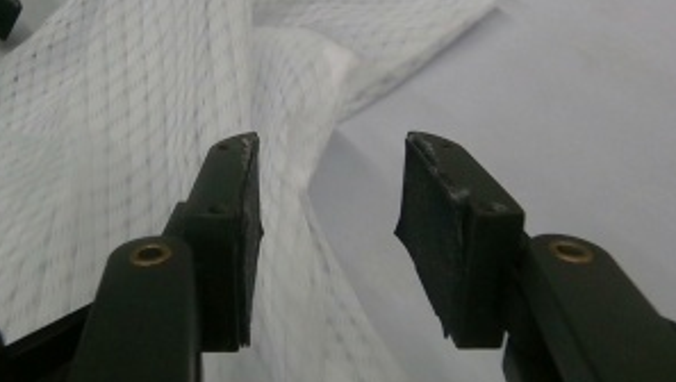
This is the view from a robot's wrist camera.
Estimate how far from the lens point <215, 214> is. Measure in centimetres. Estimated at 7.4 centimetres.
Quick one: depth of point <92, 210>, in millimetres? Approximately 179 millimetres.
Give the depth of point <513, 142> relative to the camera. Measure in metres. The depth is 0.183 metres.
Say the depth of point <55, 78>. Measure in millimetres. About 220 millimetres from the camera.
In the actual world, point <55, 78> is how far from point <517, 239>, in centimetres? Estimated: 22.4 centimetres.
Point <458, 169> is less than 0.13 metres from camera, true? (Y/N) Y
